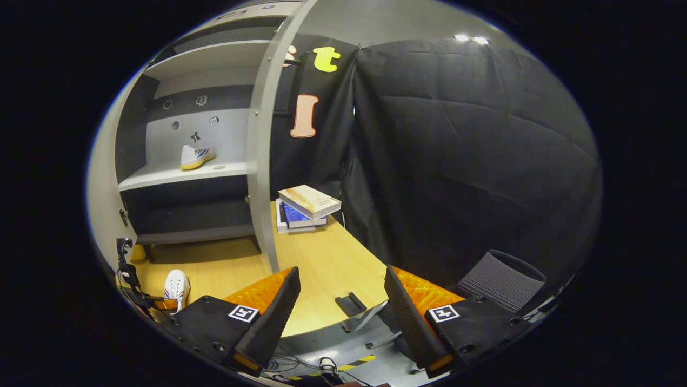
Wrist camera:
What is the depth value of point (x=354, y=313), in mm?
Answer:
355
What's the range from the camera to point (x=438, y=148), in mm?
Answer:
639
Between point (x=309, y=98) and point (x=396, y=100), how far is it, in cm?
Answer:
50
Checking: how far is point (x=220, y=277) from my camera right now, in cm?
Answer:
37
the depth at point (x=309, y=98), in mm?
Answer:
860
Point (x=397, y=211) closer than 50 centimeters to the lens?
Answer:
No
